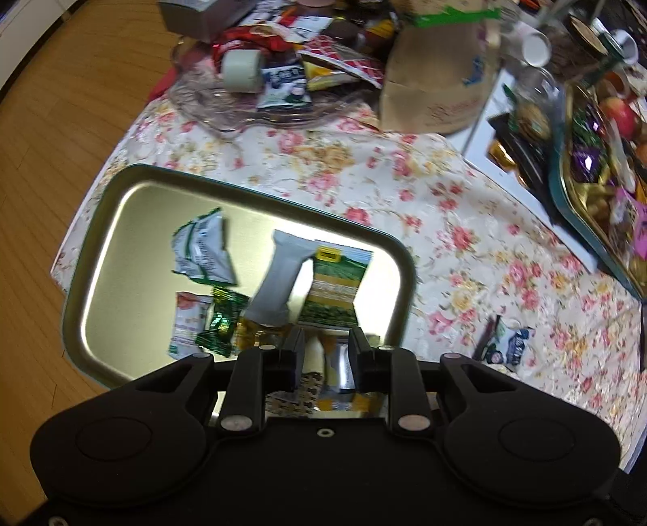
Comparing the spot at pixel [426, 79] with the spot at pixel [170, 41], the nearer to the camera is the spot at pixel [426, 79].
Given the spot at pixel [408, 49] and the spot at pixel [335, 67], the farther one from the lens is the spot at pixel [335, 67].
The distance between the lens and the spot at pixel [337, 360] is 0.237 m.
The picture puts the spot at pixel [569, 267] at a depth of 0.272 m.
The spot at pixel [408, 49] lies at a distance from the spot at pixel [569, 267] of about 0.294 m.
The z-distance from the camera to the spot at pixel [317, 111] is 0.254 m.
